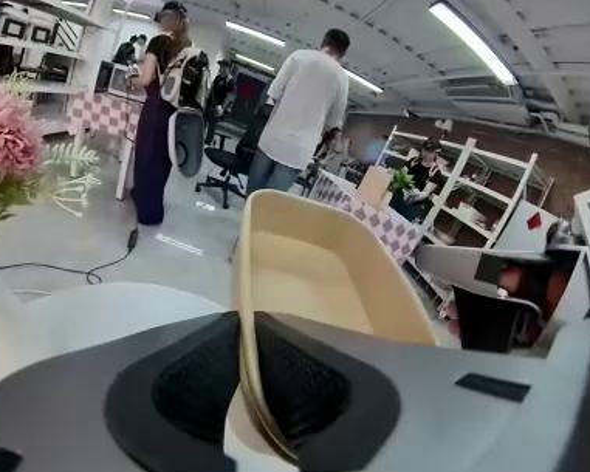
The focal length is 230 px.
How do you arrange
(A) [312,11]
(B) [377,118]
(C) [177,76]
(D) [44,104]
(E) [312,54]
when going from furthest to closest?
(B) [377,118], (A) [312,11], (D) [44,104], (E) [312,54], (C) [177,76]

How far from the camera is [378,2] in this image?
6.691ft

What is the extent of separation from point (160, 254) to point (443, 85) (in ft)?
14.784

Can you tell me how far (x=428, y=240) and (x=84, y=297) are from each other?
3.825 m

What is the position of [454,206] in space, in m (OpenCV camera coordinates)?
(2.388, -0.371, 3.277)

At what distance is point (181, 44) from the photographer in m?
1.023

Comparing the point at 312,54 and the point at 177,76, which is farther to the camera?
the point at 312,54

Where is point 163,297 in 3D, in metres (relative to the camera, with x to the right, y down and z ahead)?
(-0.229, 0.118, 0.372)

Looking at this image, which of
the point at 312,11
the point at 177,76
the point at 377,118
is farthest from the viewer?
the point at 377,118

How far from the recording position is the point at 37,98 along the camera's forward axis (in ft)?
5.632

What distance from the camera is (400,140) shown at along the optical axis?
173.37 inches

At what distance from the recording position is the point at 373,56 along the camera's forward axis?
11.607 feet

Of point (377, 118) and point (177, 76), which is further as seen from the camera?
point (377, 118)

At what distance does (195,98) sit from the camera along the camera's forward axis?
1.238m

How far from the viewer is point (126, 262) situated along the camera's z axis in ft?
3.635

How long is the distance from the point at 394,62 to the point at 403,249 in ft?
12.195

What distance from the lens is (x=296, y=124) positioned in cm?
143.1

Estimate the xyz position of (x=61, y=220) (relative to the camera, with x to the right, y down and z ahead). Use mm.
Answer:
(-1428, -48, 1000)

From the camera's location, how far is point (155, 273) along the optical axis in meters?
1.180

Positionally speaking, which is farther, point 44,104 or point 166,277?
point 44,104

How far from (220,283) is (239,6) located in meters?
4.876

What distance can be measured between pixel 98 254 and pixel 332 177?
1749mm

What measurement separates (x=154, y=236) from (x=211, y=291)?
22.83 inches
